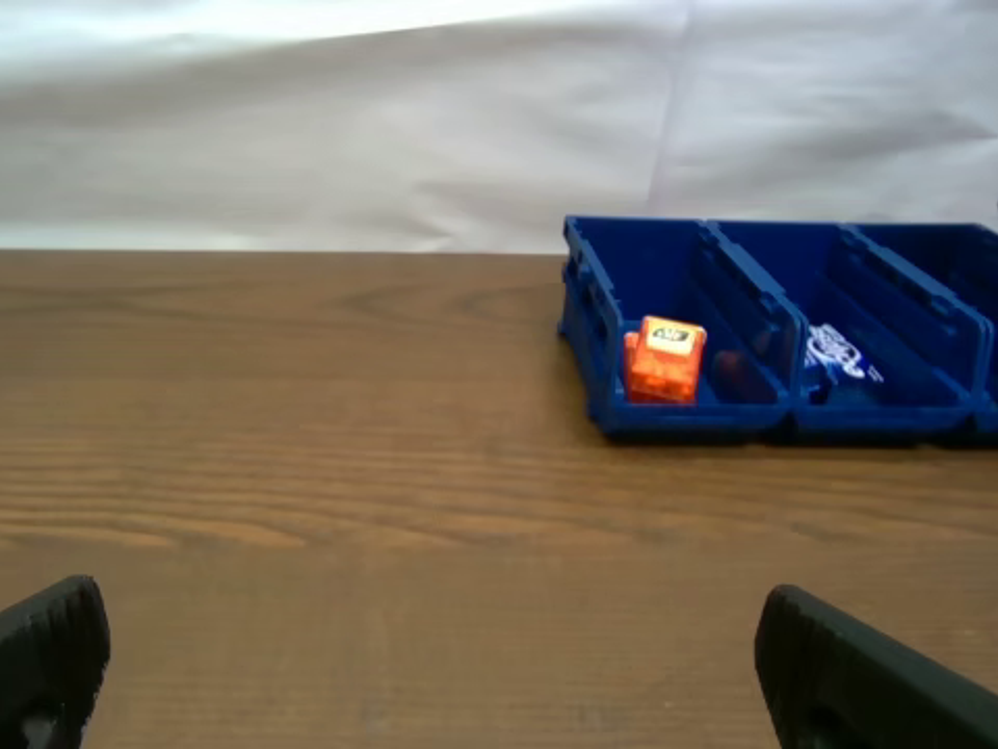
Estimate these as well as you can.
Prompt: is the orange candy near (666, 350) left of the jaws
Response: No.

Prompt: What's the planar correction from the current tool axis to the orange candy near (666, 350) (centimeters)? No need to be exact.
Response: Right: 12 centimeters / down: 9 centimeters.

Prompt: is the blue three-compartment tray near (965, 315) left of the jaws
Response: No.

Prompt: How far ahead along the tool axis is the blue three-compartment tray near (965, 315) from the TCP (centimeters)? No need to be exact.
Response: ~28 centimeters.

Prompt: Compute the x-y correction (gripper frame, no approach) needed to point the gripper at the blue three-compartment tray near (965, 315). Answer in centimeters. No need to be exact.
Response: Right: 28 centimeters / down: 6 centimeters.

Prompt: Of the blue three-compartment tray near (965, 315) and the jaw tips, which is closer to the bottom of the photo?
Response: The jaw tips.

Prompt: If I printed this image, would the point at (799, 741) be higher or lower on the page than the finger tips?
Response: Lower.

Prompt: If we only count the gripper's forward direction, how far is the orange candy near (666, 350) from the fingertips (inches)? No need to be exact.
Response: ~12 inches.

